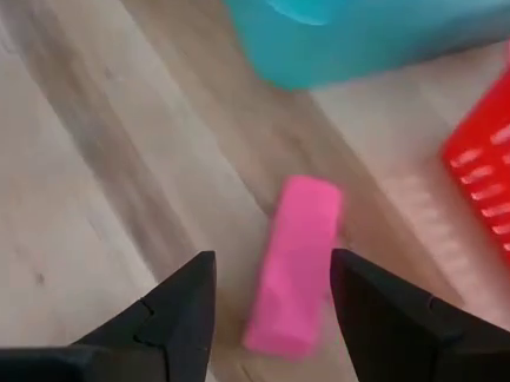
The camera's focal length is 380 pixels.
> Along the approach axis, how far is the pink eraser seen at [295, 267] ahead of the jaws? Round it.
1 centimeter more.
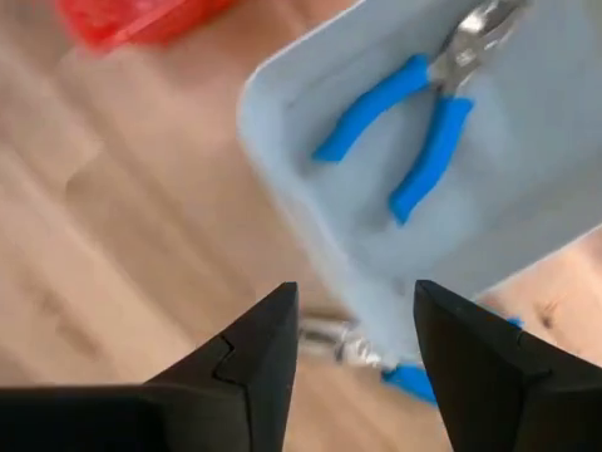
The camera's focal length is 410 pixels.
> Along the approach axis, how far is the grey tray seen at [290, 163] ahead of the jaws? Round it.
13 centimeters more.
